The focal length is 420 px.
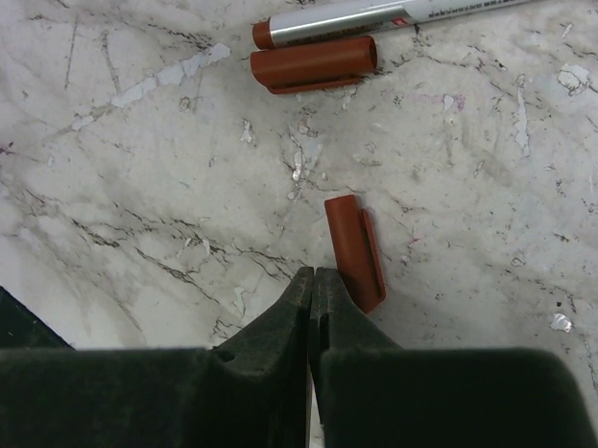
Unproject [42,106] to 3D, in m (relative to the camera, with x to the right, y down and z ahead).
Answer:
(-0.120, -0.055, 0.205)

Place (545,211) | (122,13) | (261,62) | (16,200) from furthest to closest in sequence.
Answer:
(16,200) → (122,13) → (261,62) → (545,211)

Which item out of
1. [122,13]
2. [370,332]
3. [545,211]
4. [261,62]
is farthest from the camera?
[122,13]

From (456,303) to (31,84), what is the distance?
21.3 cm

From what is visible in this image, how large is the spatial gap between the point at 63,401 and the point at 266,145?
13.1 centimetres

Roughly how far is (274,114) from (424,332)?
9.5 centimetres

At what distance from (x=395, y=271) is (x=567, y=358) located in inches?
2.39

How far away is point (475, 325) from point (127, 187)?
15.5 centimetres

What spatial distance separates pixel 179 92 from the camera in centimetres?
17.0

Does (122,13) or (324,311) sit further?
(122,13)

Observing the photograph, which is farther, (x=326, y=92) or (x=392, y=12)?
(x=326, y=92)

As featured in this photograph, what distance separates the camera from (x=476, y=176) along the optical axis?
4.98 inches

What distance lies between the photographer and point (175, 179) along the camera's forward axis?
17.9 centimetres

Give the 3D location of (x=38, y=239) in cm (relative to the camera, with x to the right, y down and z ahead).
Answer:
(-13.2, 0.8, 22.4)

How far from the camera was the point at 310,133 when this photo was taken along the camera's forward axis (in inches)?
5.85

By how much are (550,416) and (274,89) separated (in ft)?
0.44

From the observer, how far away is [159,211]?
18.6 cm

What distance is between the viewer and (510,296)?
128 mm

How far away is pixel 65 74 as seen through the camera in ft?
0.64

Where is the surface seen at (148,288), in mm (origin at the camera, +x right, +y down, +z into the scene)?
(-68, 29, 197)

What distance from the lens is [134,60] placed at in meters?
0.18

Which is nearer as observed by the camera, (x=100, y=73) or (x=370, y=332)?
(x=370, y=332)

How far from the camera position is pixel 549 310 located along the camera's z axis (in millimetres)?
124
